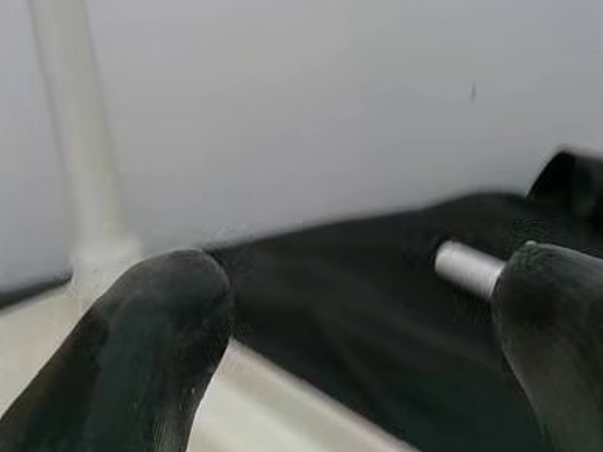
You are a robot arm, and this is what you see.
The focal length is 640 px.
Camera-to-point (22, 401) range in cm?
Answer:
approximately 6 cm
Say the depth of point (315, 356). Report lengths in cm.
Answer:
approximately 38 cm
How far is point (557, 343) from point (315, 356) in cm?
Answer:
approximately 31 cm
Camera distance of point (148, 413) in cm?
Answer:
approximately 6 cm
